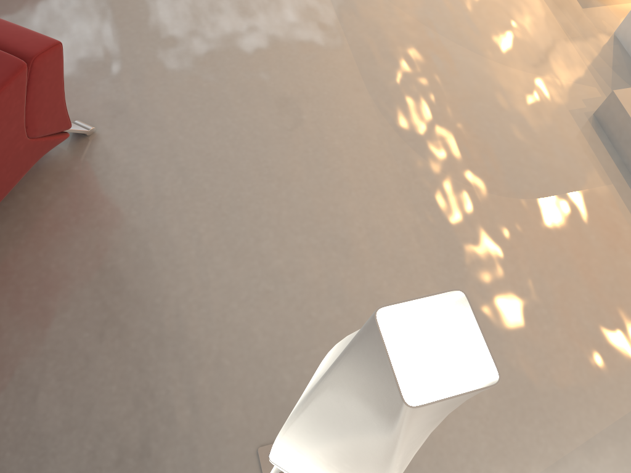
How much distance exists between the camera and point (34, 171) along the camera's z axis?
264 cm

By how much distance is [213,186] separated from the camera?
2713mm

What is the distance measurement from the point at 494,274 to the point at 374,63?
4.71ft

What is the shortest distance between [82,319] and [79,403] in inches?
13.8

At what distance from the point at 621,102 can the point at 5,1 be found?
3.52 meters

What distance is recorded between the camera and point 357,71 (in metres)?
3.18

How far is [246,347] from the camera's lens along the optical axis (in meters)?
2.36

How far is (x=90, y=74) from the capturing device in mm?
2955

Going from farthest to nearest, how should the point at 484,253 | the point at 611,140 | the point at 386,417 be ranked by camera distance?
the point at 611,140 > the point at 484,253 > the point at 386,417

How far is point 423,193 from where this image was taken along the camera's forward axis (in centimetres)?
283

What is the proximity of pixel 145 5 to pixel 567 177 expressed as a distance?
8.59 feet

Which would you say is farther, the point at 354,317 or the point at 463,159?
the point at 463,159

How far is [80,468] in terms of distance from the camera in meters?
2.07

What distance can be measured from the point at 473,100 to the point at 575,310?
4.30ft

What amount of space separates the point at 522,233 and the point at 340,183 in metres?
0.96

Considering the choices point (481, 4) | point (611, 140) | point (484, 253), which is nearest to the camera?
point (484, 253)

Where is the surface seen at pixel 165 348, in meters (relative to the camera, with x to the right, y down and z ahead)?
(-0.64, 0.47, 2.32)

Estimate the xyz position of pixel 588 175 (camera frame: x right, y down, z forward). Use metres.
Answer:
(1.50, -0.33, 3.00)

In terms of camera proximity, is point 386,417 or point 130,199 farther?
point 130,199

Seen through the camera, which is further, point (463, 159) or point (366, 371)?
point (463, 159)

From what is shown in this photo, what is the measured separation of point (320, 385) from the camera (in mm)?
745

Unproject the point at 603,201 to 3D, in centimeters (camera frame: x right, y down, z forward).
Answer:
(155, -19, 293)

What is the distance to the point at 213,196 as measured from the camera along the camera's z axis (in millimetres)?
2688
